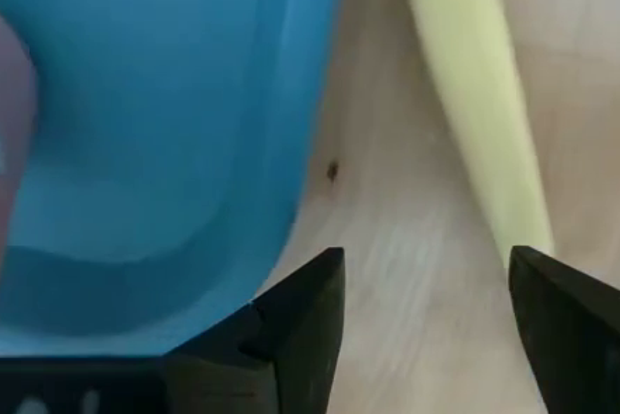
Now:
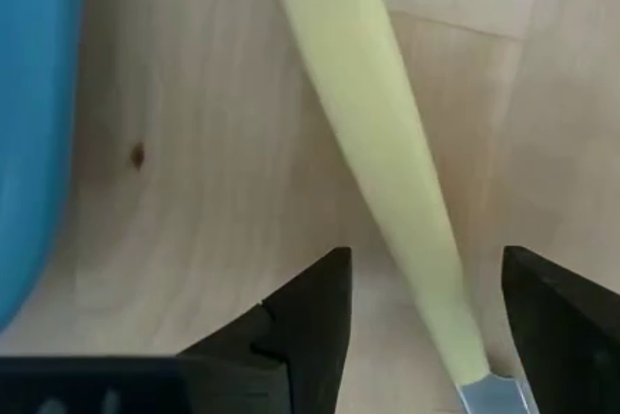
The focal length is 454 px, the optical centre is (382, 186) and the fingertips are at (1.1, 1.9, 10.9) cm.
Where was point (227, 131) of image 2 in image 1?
[408, 152]
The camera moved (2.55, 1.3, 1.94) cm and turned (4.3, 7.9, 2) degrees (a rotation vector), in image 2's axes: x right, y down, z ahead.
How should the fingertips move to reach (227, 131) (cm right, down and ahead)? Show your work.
Same point in image 1: (408, 152)
Lens distortion: small
With the camera's turn undone = (408, 152) rotated by (-4.3, -7.9, -2) degrees = (345, 186)
Shift in x = 345 - 227 = 118 px
Pixels from centre = 345 - 382 = -37 px
Depth = (focal length · move right - pixels from centre · move ahead) / shift = (454 · 2.55 - (-37) · 1.94) / 118 = (1157.7 - (-71.78)) / 118 = 1229.48 / 118 = 10.4 cm
Right of the camera = (x - centre x) · depth / focal length = (227 - 382) · 10.4 / 454 = -3.6 cm
Down from the camera = (y - centre y) · depth / focal length = (131 - 186) · 10.4 / 454 = -1.3 cm
Offset = (right, down, depth) - fingertips = (-3.6, -1.3, 10.4) - (1.1, 1.9, 10.9) = (-4.7, -3.2, -0.5) cm
Would closing now pinch that exact spot? no
